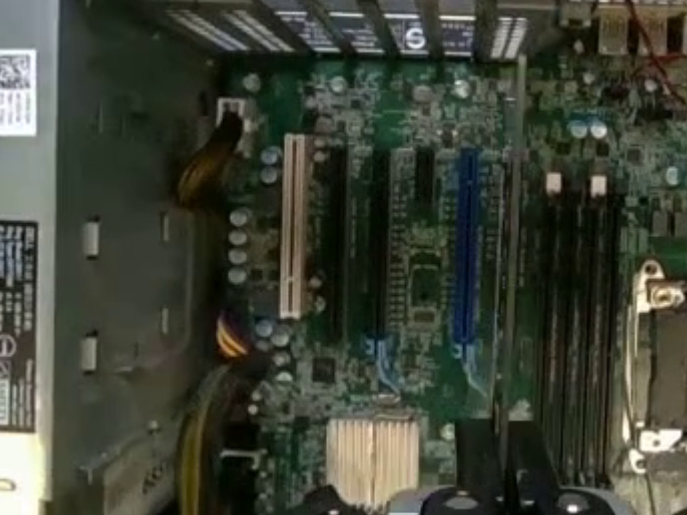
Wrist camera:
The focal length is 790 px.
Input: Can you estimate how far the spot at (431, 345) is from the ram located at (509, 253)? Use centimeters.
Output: 5.9
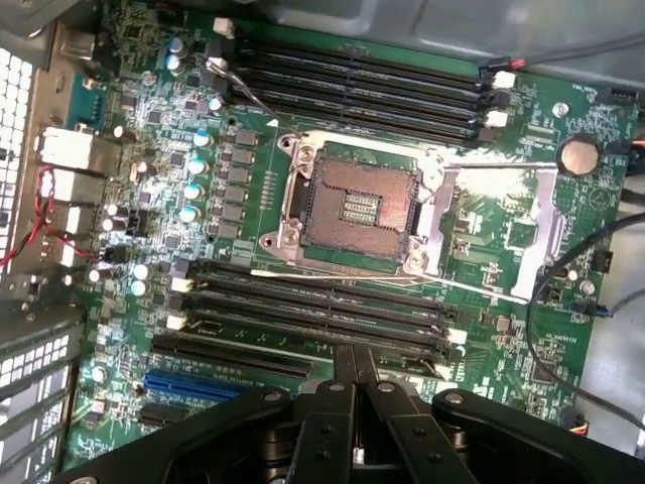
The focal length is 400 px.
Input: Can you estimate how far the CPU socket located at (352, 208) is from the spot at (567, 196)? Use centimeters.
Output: 12.1
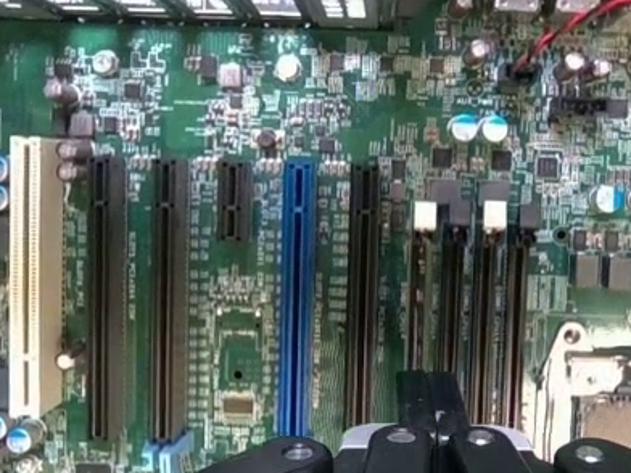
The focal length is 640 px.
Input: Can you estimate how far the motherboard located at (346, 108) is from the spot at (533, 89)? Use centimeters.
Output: 5.9
